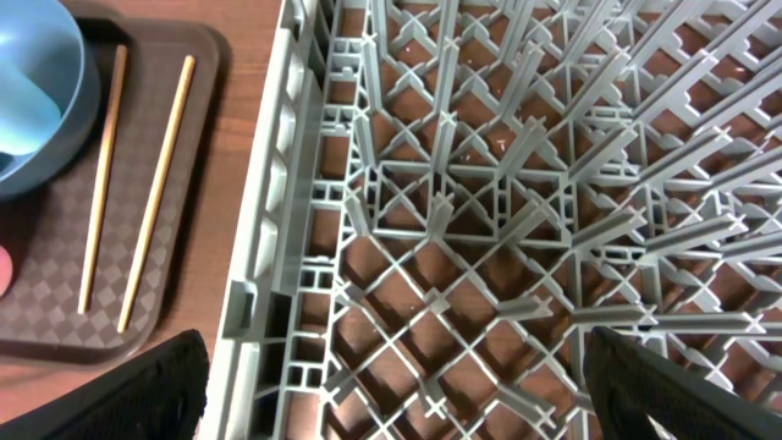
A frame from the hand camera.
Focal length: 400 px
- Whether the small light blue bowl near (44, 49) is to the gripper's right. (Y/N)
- N
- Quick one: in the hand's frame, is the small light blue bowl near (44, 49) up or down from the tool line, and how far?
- 62 millimetres up
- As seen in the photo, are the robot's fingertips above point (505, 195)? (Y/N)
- N
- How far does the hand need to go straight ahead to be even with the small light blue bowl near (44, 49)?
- approx. 311 millimetres
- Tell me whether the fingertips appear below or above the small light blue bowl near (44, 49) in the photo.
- below
